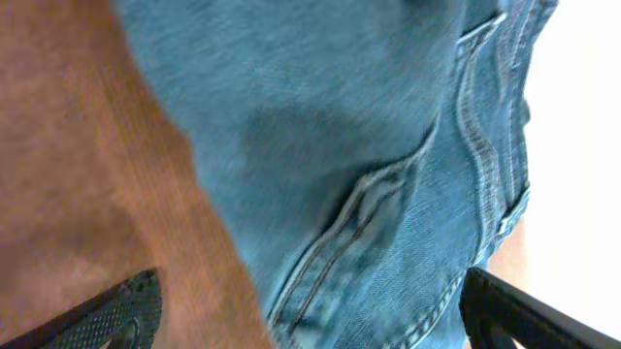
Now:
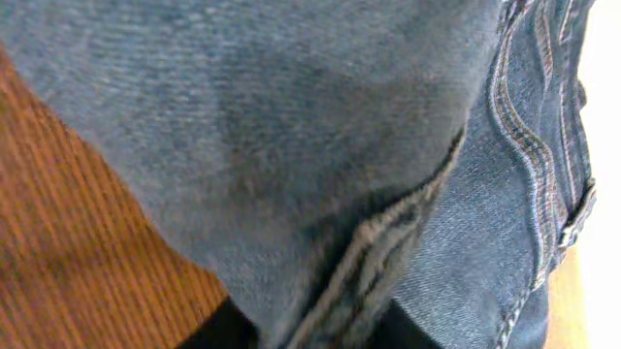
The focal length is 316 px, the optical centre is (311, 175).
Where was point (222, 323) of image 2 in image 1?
on the gripper
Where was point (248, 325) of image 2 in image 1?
on the gripper
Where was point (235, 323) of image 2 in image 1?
on the gripper
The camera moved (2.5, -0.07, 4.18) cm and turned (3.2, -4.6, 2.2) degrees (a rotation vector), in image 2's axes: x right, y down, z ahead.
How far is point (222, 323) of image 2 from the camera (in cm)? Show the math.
Match in image 1: it moves with the camera, so can't triangulate
Estimated depth ≈ 6.3 cm
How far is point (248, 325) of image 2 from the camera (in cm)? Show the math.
Match in image 1: it moves with the camera, so can't triangulate
Estimated depth ≈ 6.5 cm
